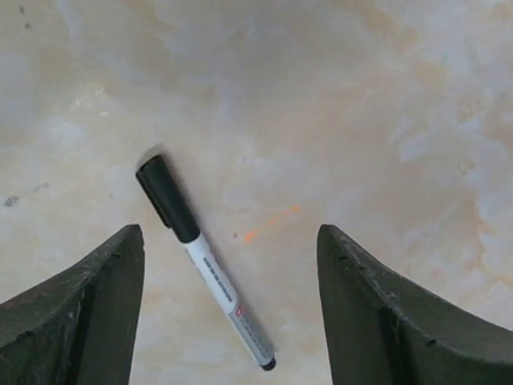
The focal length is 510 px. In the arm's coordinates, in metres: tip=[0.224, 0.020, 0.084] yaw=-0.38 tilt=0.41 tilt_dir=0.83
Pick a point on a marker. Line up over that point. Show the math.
Marker: pixel (155, 180)
Going straight down, the gripper lands at: (207, 138)
Gap right in the image ≈ -0.022 m
Gap up in the image ≈ -0.017 m
Image right, in the arm's axes = (cos(yaw), sin(yaw)) = (cos(-0.38), sin(-0.38)) = (0.929, -0.371)
Image up, in the arm's axes = (-sin(yaw), cos(yaw)) = (0.371, 0.929)
Move = gap right × image right + gap up × image up = -0.022 × (0.929, -0.371) + (-0.017) × (0.371, 0.929) = (-0.027, -0.008) m
Goal = tip + move = (0.224, 0.020) + (-0.027, -0.008) = (0.197, 0.012) m
Distance to move = √((-0.027)² + (-0.008)²) = 0.028 m
Already lined up (within 0.02 m)? 0.028 ≥ 0.02, so no
